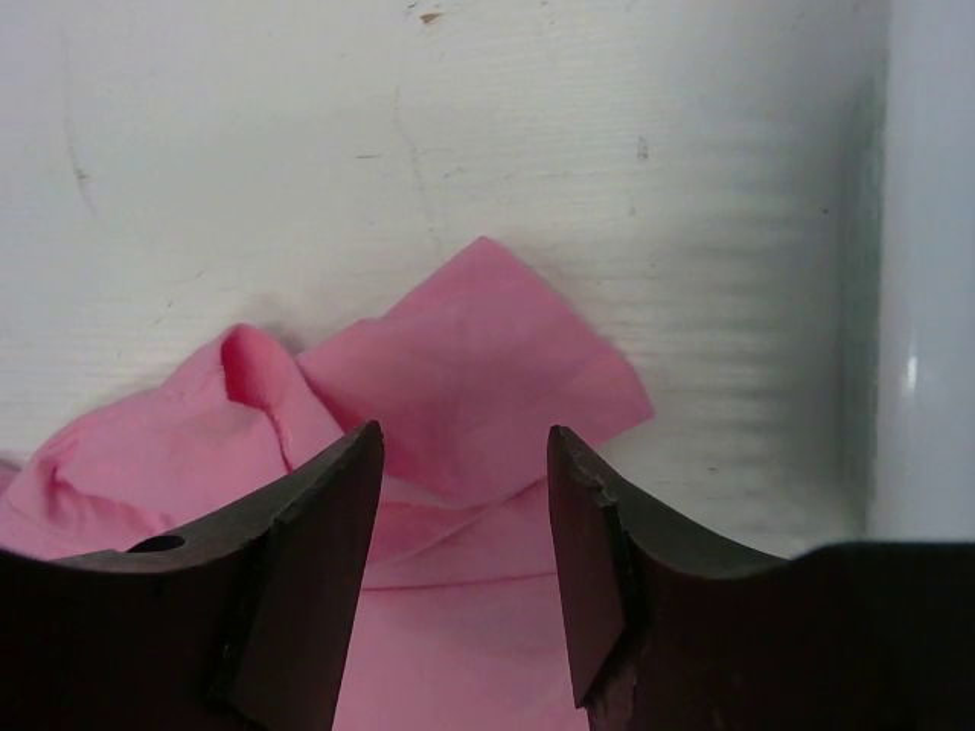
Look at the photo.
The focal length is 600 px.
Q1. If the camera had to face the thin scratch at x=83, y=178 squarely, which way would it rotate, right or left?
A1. Left.

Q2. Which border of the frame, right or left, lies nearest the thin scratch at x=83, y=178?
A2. Left.

